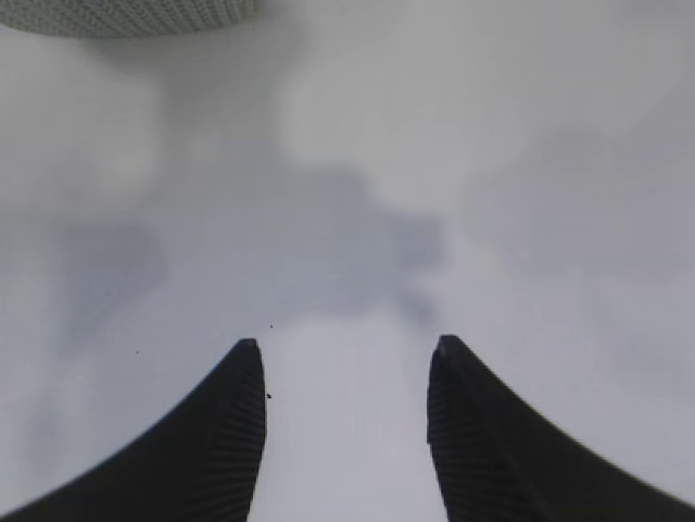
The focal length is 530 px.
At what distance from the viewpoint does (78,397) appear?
222 mm

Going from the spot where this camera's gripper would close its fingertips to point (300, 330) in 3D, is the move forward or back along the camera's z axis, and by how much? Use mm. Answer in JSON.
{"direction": "forward", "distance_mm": 107}

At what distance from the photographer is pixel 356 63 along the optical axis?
24.1 centimetres

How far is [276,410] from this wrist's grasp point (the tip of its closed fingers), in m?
0.117

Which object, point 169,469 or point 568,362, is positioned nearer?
point 169,469

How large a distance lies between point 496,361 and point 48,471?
191mm

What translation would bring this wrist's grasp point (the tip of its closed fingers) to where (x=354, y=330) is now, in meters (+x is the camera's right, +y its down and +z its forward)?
(0.003, 0.013, 0.108)

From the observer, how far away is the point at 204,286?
0.228 metres

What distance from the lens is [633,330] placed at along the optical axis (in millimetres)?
233

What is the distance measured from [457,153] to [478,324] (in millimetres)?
76

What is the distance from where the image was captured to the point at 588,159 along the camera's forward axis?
240 mm

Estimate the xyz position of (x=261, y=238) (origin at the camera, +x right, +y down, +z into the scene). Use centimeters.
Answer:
(-3.8, -0.1, 23.2)

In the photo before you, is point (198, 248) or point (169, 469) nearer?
point (169, 469)

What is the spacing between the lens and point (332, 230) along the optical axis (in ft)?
0.764

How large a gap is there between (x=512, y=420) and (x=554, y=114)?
19.2 centimetres

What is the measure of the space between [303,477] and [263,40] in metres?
0.190

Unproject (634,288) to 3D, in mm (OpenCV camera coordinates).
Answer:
(125, 21, 235)

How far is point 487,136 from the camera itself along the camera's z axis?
23.9 centimetres

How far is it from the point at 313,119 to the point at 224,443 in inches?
6.92

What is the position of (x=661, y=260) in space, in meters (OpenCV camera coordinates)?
(0.138, 0.009, 0.237)

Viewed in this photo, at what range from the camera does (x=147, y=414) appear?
0.729 ft

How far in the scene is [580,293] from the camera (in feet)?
0.768

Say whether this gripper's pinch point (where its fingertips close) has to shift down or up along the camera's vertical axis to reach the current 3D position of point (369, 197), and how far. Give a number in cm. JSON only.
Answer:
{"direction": "up", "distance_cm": 4.4}

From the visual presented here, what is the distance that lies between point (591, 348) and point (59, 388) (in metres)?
0.225

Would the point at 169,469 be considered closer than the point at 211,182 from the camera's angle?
Yes
